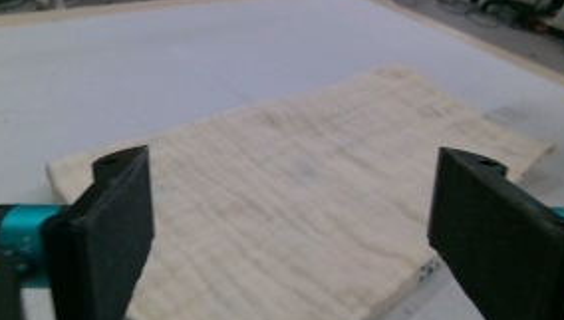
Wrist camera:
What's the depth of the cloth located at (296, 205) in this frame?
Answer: about 22.7 centimeters
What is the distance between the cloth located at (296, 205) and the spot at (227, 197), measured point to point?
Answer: about 3.7 centimeters
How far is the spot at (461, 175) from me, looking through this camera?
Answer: about 9.5 centimeters
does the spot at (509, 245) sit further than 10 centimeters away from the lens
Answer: no
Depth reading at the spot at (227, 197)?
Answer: about 21.8 centimeters
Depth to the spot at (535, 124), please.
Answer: about 37.0 centimeters
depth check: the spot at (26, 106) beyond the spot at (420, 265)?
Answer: yes
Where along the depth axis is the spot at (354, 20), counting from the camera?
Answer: about 50.1 centimeters
